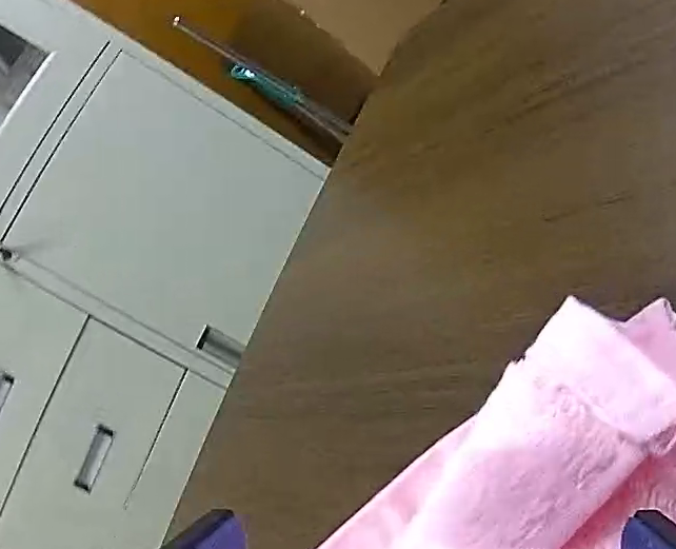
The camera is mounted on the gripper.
the spot at pixel [156, 308] distance from viewpoint ... 122.4 centimetres
estimated depth of the spot at pixel [671, 461] ... 17.1 centimetres
the spot at pixel [463, 244] camera depth ... 35.1 centimetres
the spot at pixel [538, 223] vs the spot at pixel [579, 282] closest ... the spot at pixel [579, 282]
the spot at pixel [159, 44] distance from lens ... 172.7 centimetres
